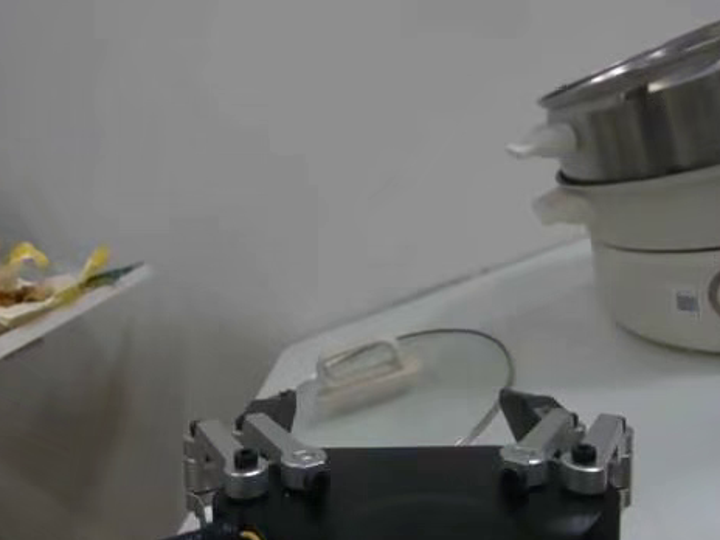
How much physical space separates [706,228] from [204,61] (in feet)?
2.18

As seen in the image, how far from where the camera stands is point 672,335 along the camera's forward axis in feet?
1.27

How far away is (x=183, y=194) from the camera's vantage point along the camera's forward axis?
2.613ft

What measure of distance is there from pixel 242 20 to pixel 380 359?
50.6cm

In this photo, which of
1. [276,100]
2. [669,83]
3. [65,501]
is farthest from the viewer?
[65,501]

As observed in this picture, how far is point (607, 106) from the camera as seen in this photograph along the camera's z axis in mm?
357

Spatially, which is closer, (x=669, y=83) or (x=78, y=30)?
(x=669, y=83)

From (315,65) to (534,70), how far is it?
301 mm

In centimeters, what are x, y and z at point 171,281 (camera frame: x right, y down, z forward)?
(-30.9, 2.0, 84.3)

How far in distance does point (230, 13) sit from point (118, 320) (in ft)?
1.72

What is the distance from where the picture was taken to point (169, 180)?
31.23 inches

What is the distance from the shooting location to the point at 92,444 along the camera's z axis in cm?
96.4

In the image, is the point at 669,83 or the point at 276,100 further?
the point at 276,100

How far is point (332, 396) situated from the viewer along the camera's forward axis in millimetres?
532

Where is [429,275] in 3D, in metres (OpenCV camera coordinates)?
(0.107, 0.009, 0.788)

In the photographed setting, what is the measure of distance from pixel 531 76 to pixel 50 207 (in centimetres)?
76.2

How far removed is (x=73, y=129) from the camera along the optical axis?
78.6 cm

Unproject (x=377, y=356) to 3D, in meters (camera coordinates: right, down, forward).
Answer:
(0.019, 0.092, 0.543)

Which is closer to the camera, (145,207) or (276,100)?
(276,100)

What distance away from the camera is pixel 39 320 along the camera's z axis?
20.19 inches

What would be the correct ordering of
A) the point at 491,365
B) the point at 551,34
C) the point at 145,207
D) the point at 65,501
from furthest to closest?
the point at 65,501
the point at 145,207
the point at 551,34
the point at 491,365

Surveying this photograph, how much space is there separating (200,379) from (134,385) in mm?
128

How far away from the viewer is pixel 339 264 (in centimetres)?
80.0
